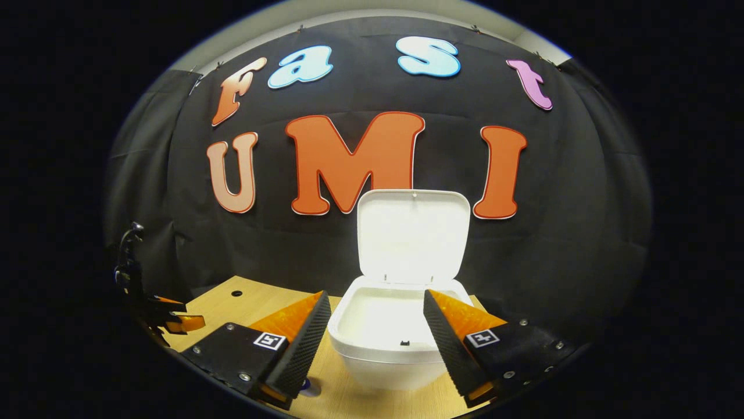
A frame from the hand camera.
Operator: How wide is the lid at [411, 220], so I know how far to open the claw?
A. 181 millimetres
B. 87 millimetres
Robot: A
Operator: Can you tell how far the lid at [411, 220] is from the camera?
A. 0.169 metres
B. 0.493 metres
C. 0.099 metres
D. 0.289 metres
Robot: D
